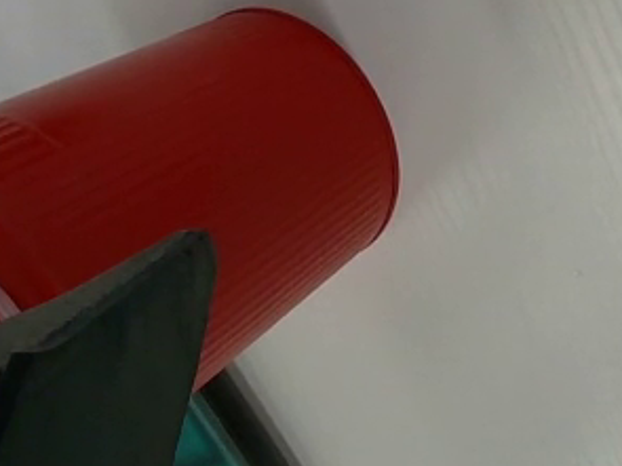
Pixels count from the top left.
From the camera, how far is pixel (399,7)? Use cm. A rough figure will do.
26
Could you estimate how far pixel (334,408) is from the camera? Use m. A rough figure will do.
0.39
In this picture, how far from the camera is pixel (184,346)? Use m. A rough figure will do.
0.14
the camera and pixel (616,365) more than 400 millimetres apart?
No.
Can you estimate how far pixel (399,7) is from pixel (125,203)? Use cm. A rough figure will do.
11
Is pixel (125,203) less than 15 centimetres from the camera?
No.
